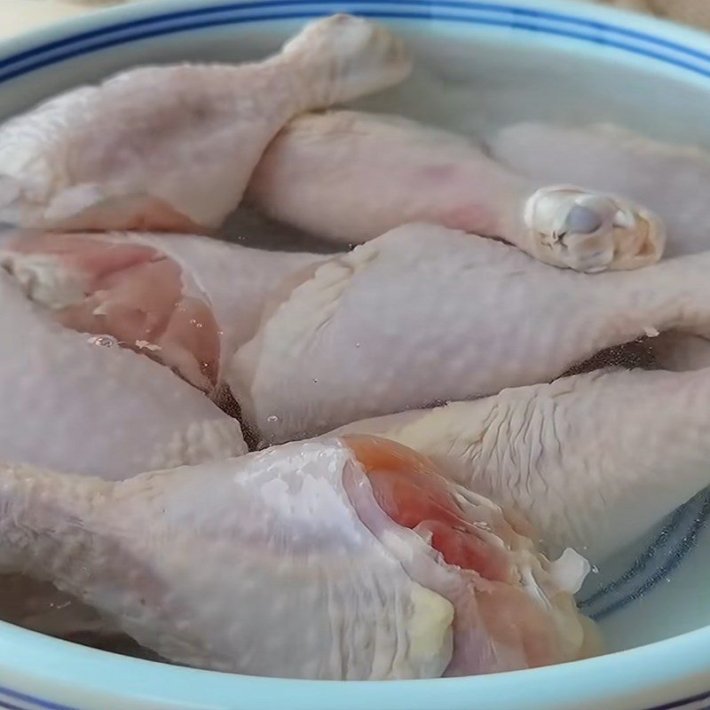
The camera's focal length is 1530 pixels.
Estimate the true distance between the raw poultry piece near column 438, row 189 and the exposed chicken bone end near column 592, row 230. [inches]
1.9

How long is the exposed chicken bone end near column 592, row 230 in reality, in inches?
1.3

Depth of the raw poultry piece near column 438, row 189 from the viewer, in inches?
15.0

